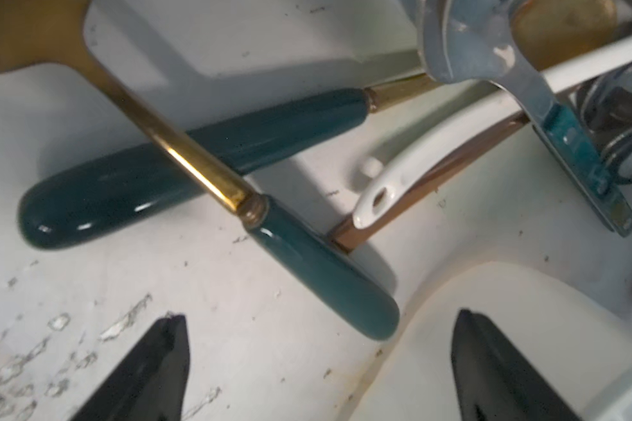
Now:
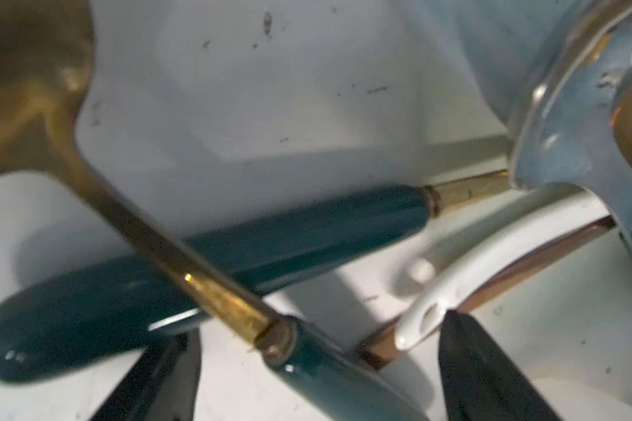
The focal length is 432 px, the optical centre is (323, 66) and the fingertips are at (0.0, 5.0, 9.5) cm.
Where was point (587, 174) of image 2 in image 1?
[495, 72]
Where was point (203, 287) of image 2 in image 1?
[192, 167]
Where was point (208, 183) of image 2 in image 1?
[189, 90]
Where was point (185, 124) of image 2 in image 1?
[166, 42]
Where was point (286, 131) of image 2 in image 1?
[246, 47]
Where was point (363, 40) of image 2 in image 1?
out of view
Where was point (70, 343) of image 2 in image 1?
[88, 218]
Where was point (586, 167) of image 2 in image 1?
[493, 66]
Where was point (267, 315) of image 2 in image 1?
[245, 190]
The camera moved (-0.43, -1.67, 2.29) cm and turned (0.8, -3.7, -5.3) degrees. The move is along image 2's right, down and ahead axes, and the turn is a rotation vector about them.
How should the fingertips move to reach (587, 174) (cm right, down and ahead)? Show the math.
Match in image 1: (495, 72)
Lens distortion: small
With the camera's turn undone = (495, 72) rotated by (-0.8, 3.7, 5.3) degrees = (527, 96)
Disparity in y = 96 - 174 = -78 px
Pixels from centre = 96 - 66 = 30 px
Depth = (focal length * move down - pixels from centre * move ahead) / disparity = (432 * (-1.67) - 30 * 2.29) / (-78) = (-721.44 - 68.7) / (-78) = -790.14 / (-78) = 10.1 cm
Right of the camera = (x - centre x) * depth / focal length = (587 - 323) * 10.1 / 432 = 6.2 cm
Down from the camera = (y - centre y) * depth / focal length = (174 - 66) * 10.1 / 432 = 2.5 cm
Offset = (right, down, depth) - fingertips = (6.2, 2.5, 10.1) - (0.0, 5.0, 9.5) = (6.2, -2.5, 0.6) cm
Between the fingers? no
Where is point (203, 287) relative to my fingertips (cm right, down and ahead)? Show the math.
Match in image 1: (192, 167)
Lens distortion: small
With the camera's turn undone = (192, 167) rotated by (-0.8, 3.7, 5.3) degrees = (213, 160)
Disparity in y = 160 - 287 = -127 px
Pixels from centre = 160 - 66 = 94 px
Depth = (focal length * move down - pixels from centre * move ahead) / disparity = (432 * (-1.67) - 94 * 2.29) / (-127) = (-721.44 - 215.26) / (-127) = -936.7 / (-127) = 7.4 cm
Right of the camera: about -2.0 cm
Down from the camera: about 3.5 cm
Offset = (right, down, depth) - fingertips = (-2.0, 3.5, 7.4) - (0.0, 5.0, 9.5) = (-2.0, -1.5, -2.1) cm
Between the fingers? no
